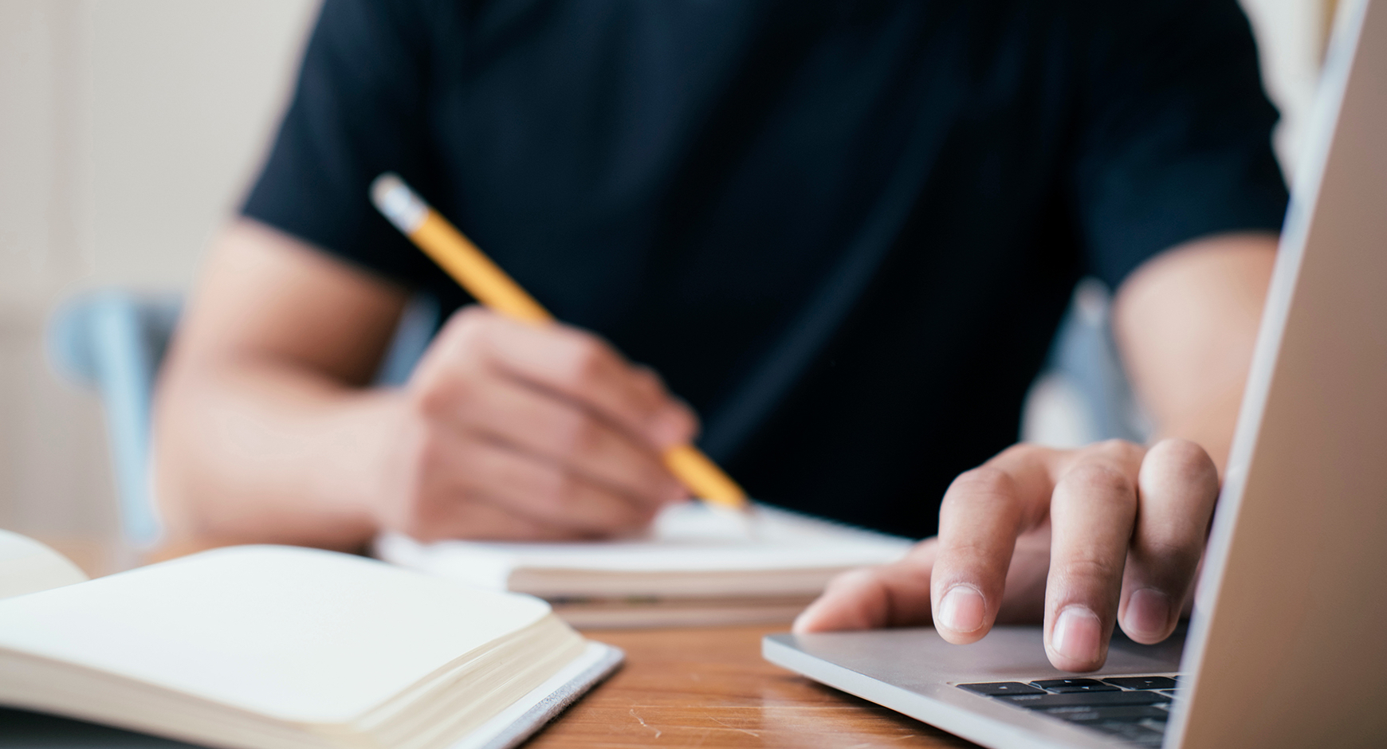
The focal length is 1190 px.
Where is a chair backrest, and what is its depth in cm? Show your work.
Position in the image: (131, 372)
Opposite edges: (69, 378), (433, 331)
Size in the image = √((433 − 69)² + (378 − 331)²) = 367 px
Real size ≈ 23.2 cm
Depth = focal length × real size / size in the image = 1190 × 23.2 / 367 = 75.2 cm
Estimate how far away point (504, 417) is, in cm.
46.6
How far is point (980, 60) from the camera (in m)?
0.649
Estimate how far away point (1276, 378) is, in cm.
20.5
